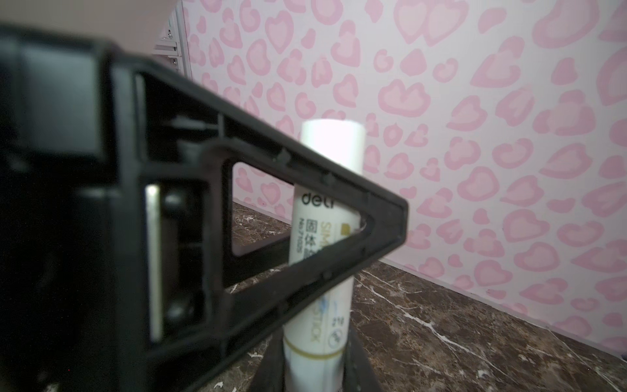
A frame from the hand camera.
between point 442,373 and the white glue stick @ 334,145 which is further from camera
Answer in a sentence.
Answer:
My answer is point 442,373.
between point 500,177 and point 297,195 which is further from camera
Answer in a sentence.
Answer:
My answer is point 500,177.
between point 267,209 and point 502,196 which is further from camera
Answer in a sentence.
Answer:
My answer is point 267,209.
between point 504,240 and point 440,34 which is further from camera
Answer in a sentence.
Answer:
My answer is point 504,240.
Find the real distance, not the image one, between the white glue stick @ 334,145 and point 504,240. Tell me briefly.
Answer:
Straight line: 59.3 cm.
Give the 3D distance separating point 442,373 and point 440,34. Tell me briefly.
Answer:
About 56.5 cm, straight-line.
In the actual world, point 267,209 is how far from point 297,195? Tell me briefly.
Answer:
Approximately 66.7 cm.
